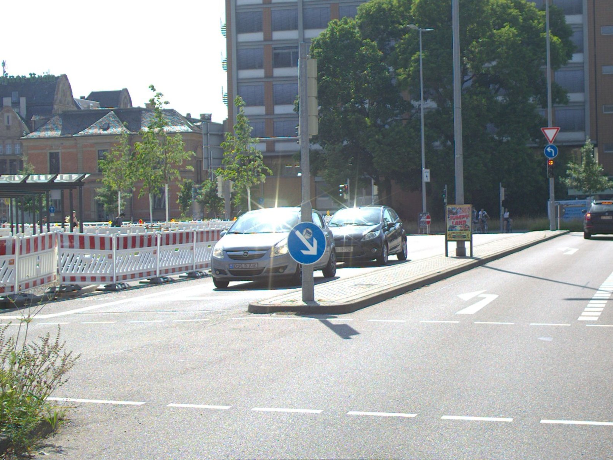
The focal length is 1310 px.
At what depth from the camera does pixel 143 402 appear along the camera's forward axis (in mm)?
10145

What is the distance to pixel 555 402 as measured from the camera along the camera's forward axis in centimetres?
1010

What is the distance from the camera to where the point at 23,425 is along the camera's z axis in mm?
7982

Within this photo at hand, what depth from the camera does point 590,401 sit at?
33.0 feet

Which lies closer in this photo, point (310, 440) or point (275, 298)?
point (310, 440)

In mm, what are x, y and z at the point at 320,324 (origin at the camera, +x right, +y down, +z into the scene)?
(180, 1163, 16291)

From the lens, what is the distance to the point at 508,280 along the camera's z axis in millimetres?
24667

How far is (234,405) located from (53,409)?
159 cm

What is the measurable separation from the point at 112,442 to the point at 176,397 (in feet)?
6.52

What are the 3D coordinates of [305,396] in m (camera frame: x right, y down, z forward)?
(-0.01, 1.31, 10.38)

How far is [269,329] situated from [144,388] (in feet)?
16.4

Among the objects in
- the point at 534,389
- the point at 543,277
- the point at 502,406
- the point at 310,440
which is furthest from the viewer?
the point at 543,277

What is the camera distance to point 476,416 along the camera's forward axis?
950cm

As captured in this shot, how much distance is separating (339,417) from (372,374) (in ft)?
7.82

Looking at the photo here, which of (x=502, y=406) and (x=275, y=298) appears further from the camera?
(x=275, y=298)

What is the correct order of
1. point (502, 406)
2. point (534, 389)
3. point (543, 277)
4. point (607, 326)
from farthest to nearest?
point (543, 277), point (607, 326), point (534, 389), point (502, 406)

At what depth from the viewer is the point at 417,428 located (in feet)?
29.4

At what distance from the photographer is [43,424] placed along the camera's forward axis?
8.04m

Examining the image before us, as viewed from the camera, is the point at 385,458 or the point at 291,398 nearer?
the point at 385,458

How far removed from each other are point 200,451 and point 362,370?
13.6 ft

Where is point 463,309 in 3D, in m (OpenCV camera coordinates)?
(2.22, 1.11, 18.54)

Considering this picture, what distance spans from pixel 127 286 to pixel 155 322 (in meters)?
7.99

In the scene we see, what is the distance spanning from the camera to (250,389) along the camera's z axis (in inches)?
431
